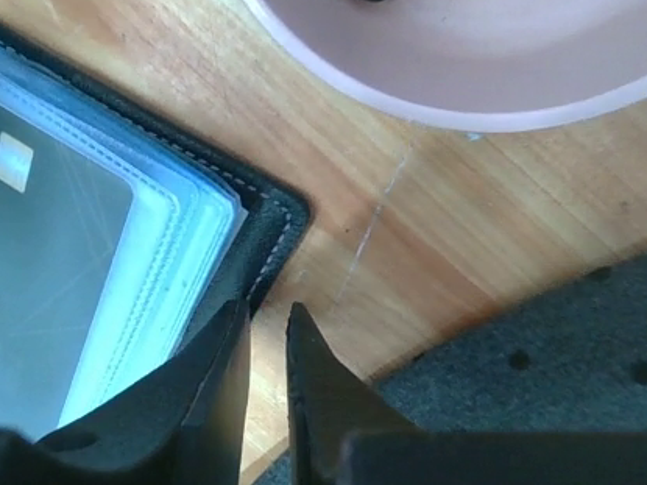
Is the spot at [245, 364] out past 40 cm from the camera? Yes or no?
no
The pinkish tray located at [572, 61] — depth? No need to be exact.
Around 10 cm.
How far from the camera would you say the spot at [183, 53] is? No need to be exact.
It's about 13 cm away.
how far is the spot at [448, 365] from the pinkish tray located at [572, 61] in real life
No need to be exact.
Around 7 cm.
So how far away from us is the spot at [538, 167] in this picture? No need to be exact.
It's roughly 13 cm from the lens.
how far is the spot at [245, 364] from the spot at [385, 290] in real life
No need to be exact.
I get 3 cm.
